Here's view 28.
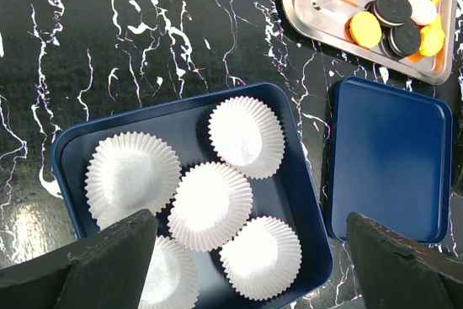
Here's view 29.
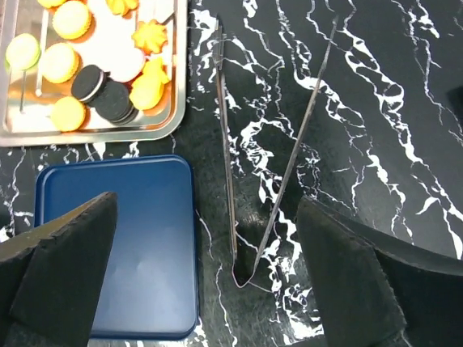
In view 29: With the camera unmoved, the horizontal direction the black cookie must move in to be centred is right.
